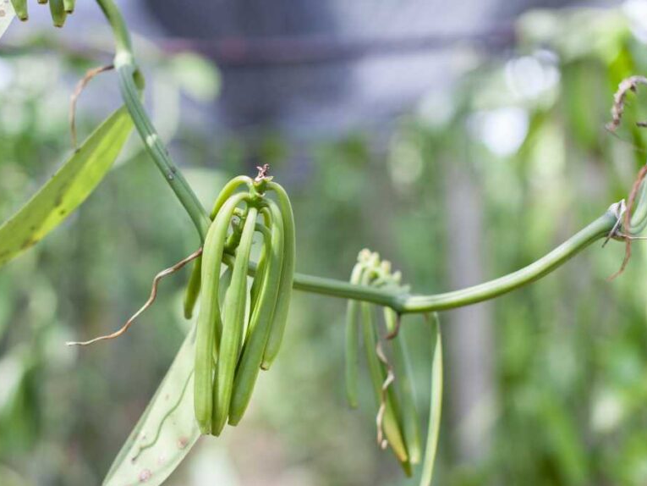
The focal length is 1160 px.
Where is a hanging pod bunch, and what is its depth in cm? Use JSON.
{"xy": [238, 302], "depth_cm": 70.7}
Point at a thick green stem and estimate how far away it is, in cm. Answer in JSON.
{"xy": [515, 276], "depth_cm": 73.8}
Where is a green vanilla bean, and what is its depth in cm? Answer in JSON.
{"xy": [210, 313], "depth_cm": 69.9}
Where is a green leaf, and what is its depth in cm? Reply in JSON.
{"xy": [152, 443], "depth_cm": 76.1}
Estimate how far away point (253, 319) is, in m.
0.72
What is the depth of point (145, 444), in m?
0.76
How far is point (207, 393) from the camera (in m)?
0.70
